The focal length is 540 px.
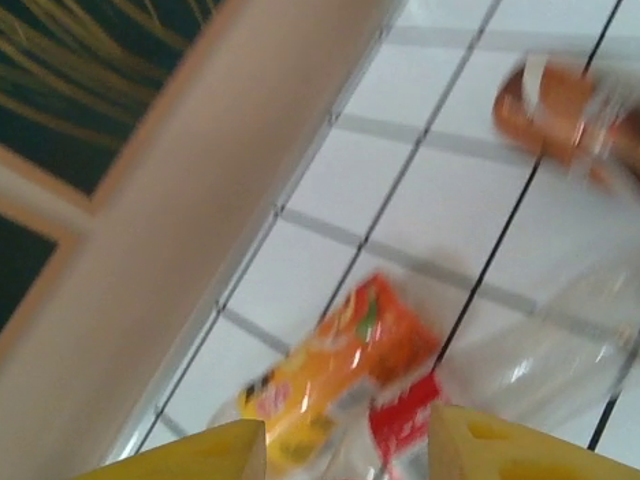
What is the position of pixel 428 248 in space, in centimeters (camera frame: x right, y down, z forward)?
(7.8, 0.6, 38.7)

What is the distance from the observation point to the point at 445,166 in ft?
1.35

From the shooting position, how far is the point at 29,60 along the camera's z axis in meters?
0.39

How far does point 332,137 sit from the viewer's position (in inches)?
19.35

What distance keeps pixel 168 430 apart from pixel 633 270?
36.1 cm

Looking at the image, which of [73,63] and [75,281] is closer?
[73,63]

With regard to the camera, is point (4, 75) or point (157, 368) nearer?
point (4, 75)

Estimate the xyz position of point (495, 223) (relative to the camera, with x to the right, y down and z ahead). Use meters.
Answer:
(0.120, -0.011, 0.367)

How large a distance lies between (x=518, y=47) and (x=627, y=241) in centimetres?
18.9

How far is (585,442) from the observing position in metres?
0.28

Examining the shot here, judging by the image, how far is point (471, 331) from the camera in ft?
1.12

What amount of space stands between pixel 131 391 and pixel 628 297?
0.42 meters

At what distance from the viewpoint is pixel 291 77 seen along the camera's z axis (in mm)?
547

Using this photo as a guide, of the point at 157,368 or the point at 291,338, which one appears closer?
the point at 291,338

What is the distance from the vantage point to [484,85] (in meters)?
0.42

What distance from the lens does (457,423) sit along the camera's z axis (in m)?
0.08

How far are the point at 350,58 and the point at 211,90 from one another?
0.14m

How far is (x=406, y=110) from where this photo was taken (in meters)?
0.46

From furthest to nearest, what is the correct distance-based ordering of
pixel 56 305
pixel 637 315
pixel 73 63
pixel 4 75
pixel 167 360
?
pixel 167 360 → pixel 56 305 → pixel 73 63 → pixel 4 75 → pixel 637 315

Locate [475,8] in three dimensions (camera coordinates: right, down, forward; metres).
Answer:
(0.136, -0.202, 0.467)

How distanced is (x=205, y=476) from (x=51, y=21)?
41.6 cm

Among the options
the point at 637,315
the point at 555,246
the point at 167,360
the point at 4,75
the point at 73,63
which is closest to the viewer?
the point at 637,315

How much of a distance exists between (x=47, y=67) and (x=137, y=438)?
11.96 inches
